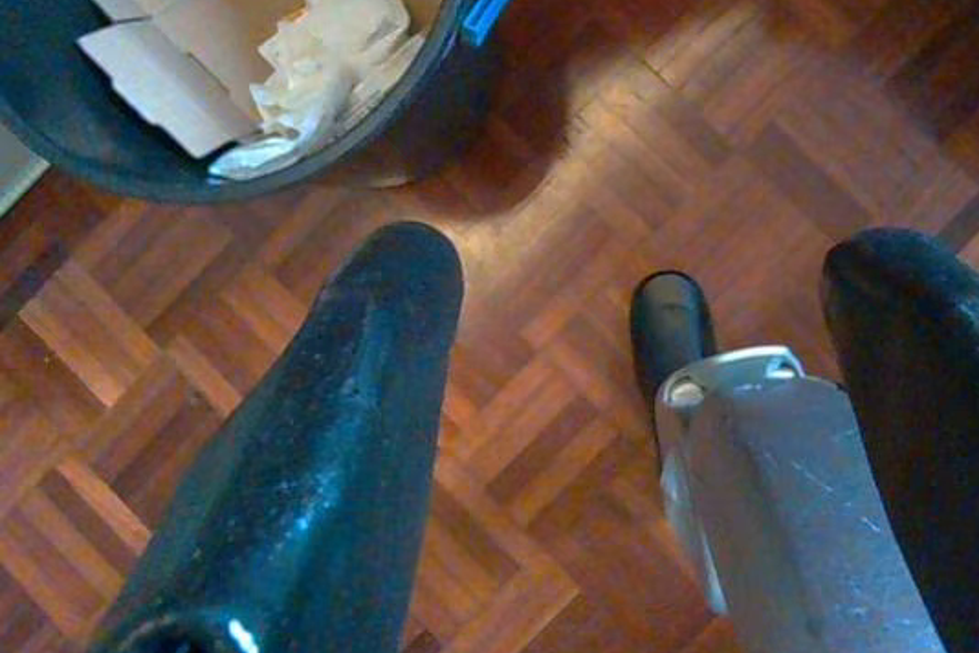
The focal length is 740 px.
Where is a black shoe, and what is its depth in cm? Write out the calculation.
Position in the image: (670, 309)
Edge pixels: (633, 346), (711, 333)
Size in pixels = sqrt((711 - 633)**2 + (346 - 333)**2) = 79 px
True size ~ 6.6 cm
Depth = focal length * true size / size in pixels = 740 * 6.6 / 79 = 61.8 cm
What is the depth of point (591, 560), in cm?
62.6
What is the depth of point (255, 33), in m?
0.519
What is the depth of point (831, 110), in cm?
63.1
